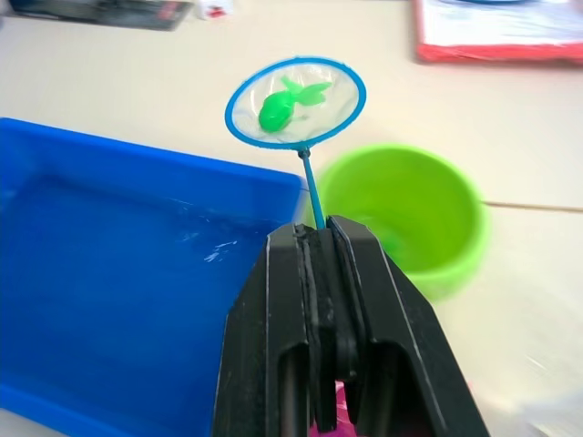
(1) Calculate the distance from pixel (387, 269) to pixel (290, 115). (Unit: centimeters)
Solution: 13.7cm
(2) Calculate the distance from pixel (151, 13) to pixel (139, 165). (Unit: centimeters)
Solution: 35.4cm
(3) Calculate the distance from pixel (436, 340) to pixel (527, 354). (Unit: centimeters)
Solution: 24.3cm
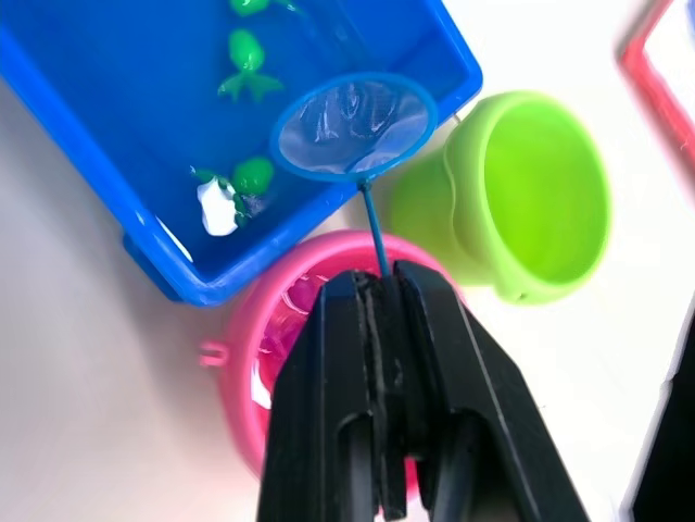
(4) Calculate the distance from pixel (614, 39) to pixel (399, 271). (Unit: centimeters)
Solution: 47.2cm
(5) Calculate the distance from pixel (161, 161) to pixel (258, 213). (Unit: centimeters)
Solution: 5.4cm
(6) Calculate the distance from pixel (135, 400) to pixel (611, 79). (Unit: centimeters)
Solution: 48.1cm
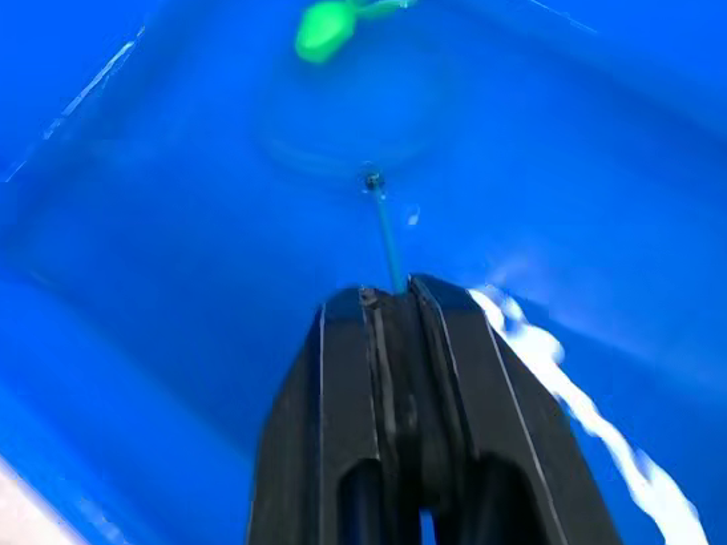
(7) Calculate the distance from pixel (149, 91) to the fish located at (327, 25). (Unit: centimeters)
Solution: 6.5cm
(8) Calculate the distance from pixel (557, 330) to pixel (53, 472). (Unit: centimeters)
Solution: 12.3cm
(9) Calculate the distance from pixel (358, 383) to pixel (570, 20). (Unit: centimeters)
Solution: 15.3cm
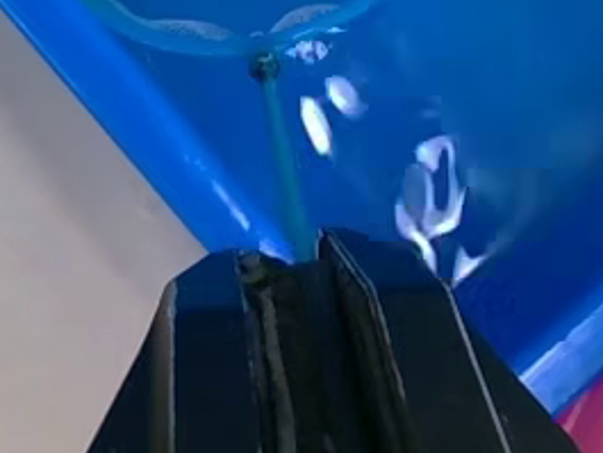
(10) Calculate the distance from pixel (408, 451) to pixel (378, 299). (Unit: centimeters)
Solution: 1.5cm
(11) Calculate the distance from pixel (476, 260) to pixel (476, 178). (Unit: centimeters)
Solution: 1.8cm
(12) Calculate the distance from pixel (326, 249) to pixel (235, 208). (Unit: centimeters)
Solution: 4.4cm
